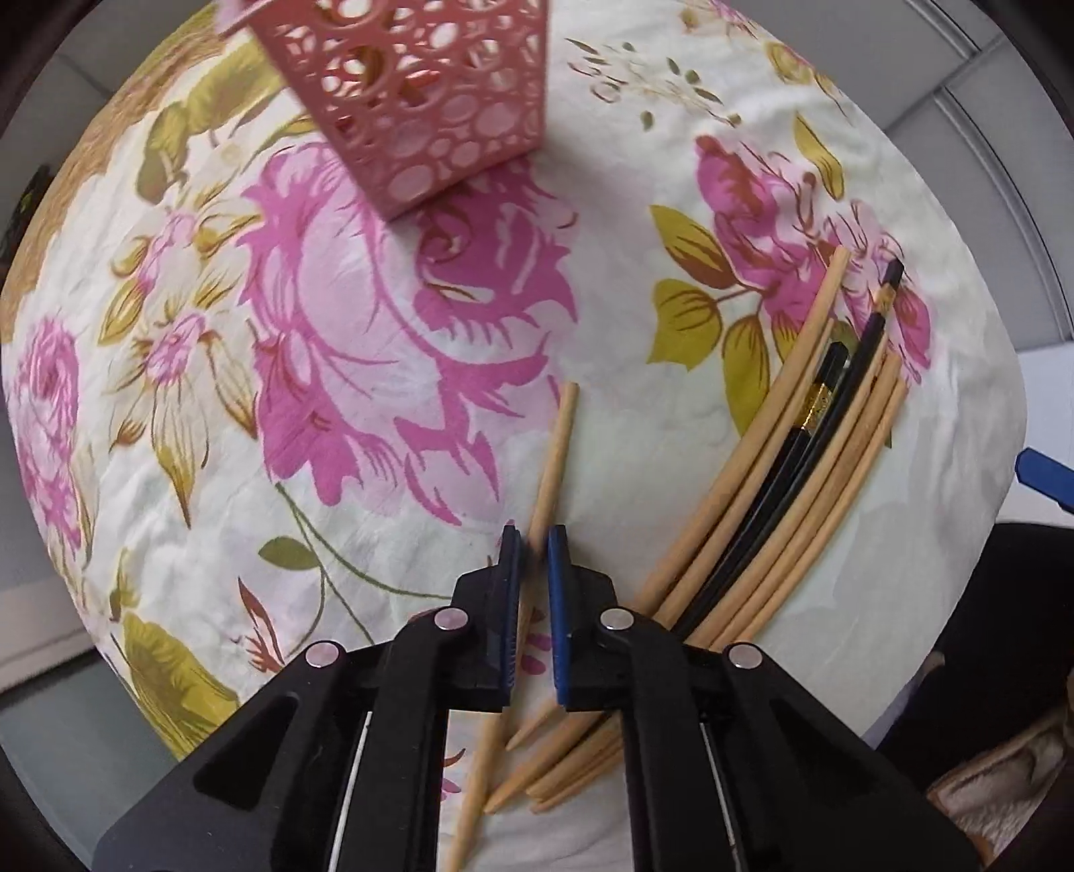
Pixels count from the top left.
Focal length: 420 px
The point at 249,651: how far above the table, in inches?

0.0 inches.

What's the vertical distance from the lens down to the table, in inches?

5.0 inches.

